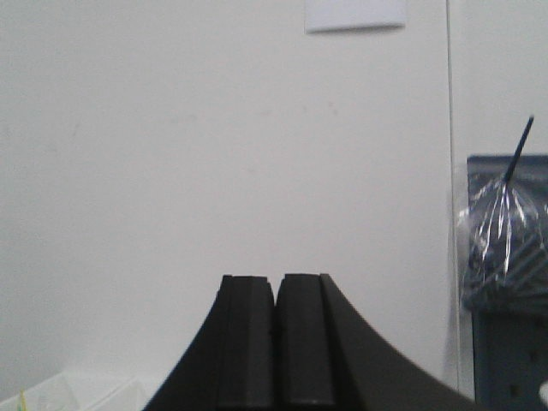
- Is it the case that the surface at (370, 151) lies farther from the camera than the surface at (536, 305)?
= Yes.
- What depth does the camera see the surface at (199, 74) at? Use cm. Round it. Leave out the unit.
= 92
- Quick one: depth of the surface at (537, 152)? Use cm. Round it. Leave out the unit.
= 82
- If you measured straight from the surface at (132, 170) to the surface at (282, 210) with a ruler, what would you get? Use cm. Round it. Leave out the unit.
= 34
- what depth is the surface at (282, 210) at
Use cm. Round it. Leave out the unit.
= 87
